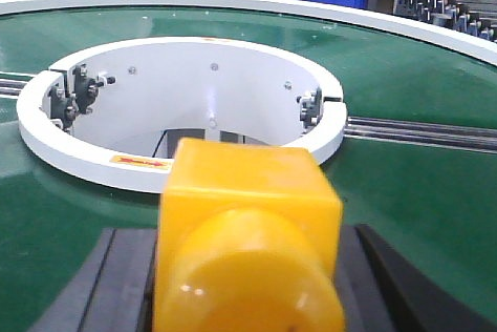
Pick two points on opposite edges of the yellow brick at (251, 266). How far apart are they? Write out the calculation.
Actual size ≈ 3.3 cm
Opposite edges: (155, 266), (335, 266)
Apparent size = 335 − 155 = 180 px
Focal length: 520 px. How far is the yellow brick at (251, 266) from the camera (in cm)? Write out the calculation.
Depth = focal length × actual size ÷ apparent size = 520 × 3.3 ÷ 180 = 9.5 cm
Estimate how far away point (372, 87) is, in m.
1.125
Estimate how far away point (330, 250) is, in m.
0.098
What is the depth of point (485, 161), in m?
0.841
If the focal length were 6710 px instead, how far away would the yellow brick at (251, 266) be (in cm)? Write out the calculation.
Depth = focal length × actual size ÷ apparent size = 6710 × 3.3 ÷ 180 = 123.0 cm
